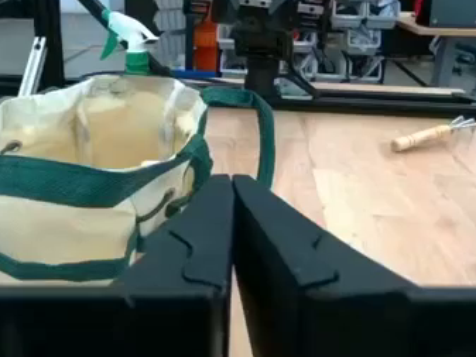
[request] Give the distance from the end effector fingertips to the bag located at (84, 182). I need it in centimetres. Answer in a sentence.
[reply] The straight-line distance between the gripper tips and the bag located at (84, 182) is 12.5cm.
